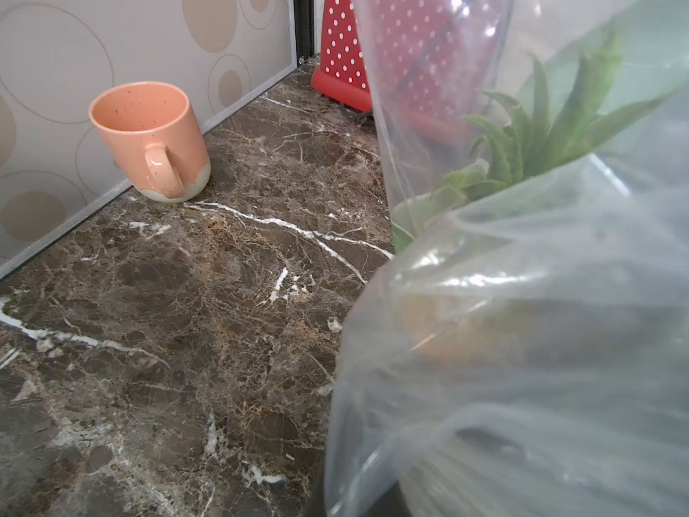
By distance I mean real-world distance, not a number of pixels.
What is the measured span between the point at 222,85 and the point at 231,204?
0.277m

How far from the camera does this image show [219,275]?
30.6cm

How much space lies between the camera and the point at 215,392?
248 mm

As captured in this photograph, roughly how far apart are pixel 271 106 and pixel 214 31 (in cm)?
12.8

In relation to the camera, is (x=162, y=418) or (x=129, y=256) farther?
(x=129, y=256)

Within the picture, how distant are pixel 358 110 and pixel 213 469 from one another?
488mm

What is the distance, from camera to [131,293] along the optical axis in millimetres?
290

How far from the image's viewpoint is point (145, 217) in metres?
0.340

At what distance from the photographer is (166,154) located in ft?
0.911

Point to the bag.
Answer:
(569, 357)

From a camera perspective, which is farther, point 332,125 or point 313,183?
point 332,125

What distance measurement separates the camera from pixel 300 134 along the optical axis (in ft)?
1.465

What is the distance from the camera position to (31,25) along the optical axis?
0.285 m

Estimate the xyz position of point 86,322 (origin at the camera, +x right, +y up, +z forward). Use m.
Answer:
(-0.236, -0.055, 0.272)

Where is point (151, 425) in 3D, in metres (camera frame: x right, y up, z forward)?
(-0.152, -0.123, 0.232)

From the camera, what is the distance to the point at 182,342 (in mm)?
268

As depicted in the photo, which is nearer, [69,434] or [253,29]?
[69,434]

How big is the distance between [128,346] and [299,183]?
0.813 feet
